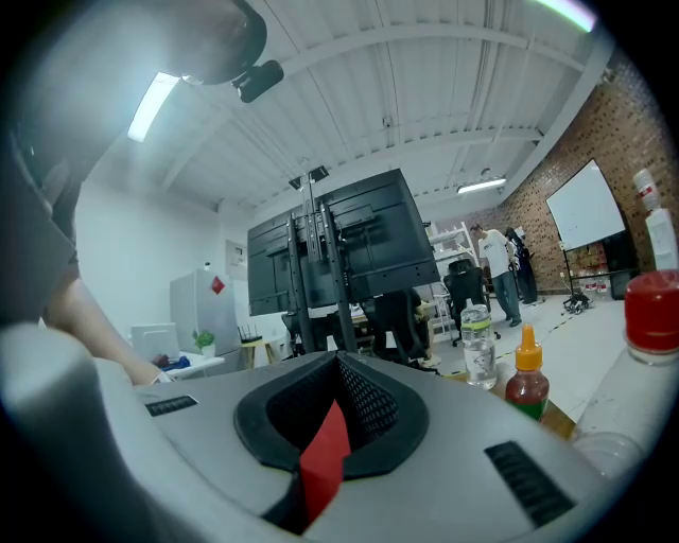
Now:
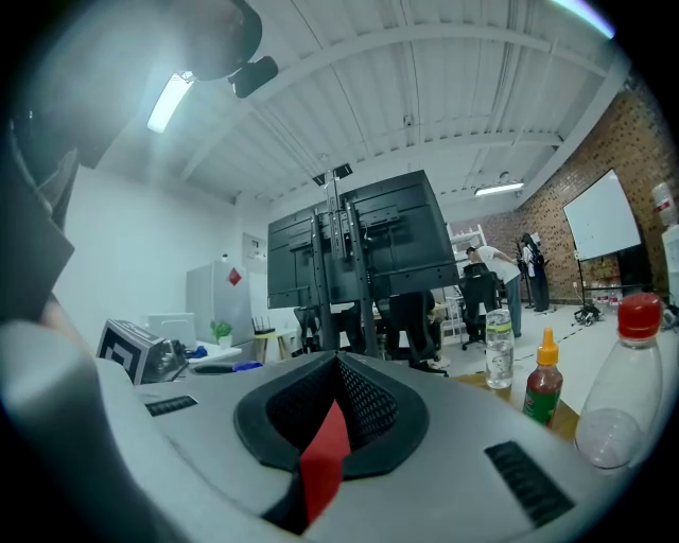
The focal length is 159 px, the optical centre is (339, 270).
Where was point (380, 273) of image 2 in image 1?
[357, 274]
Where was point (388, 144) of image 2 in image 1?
[368, 146]
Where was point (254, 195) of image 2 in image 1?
[236, 202]
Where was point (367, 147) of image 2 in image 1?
[347, 150]
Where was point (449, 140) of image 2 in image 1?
[429, 140]
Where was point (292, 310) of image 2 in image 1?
[279, 316]
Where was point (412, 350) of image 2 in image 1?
[399, 350]
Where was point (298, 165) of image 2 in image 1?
[279, 170]
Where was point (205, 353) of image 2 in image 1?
[187, 363]
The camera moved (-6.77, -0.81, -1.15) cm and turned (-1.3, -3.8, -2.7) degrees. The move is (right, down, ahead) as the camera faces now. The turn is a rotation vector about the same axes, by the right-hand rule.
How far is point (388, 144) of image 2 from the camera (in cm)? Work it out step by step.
Match in image 1: (368, 146)
Lens distortion: too large to triangulate
Depth ≈ 192.1 cm
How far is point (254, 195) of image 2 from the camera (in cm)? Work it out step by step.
Match in image 1: (236, 202)
Lens distortion: too large to triangulate
Depth ≈ 255.2 cm
